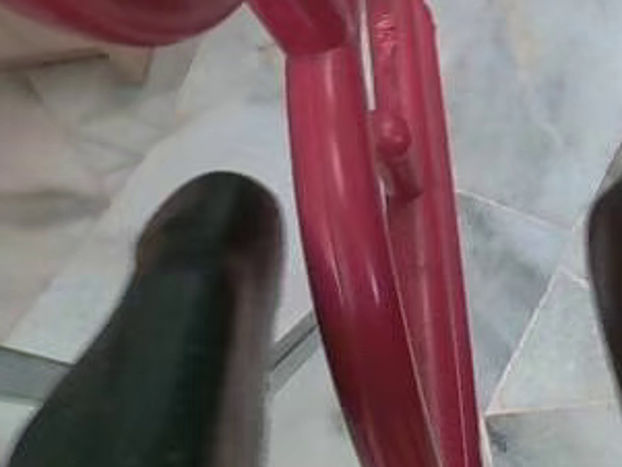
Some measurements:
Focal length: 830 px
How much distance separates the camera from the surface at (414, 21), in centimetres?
The camera is 17.8 cm from the surface at (414, 21).
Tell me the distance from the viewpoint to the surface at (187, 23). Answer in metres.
It's roughly 0.076 m from the lens.
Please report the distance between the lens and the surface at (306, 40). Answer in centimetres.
10.0 cm, roughly.
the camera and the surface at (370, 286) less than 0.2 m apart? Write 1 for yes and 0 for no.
1
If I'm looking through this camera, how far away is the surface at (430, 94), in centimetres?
17.9 cm, roughly.
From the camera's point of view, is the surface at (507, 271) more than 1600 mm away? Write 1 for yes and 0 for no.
0
